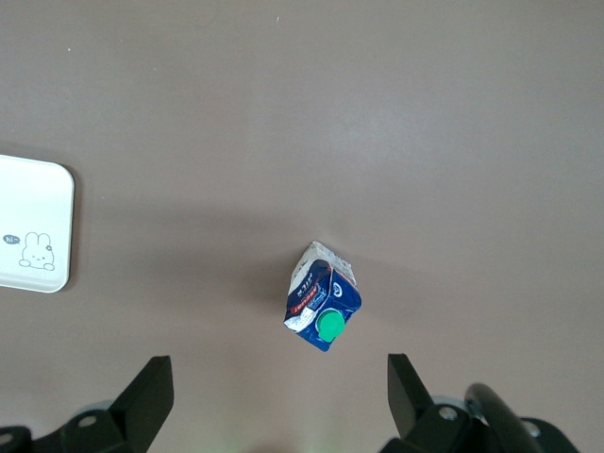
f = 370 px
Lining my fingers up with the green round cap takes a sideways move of 44 mm to the right.
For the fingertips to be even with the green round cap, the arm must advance 248 mm.
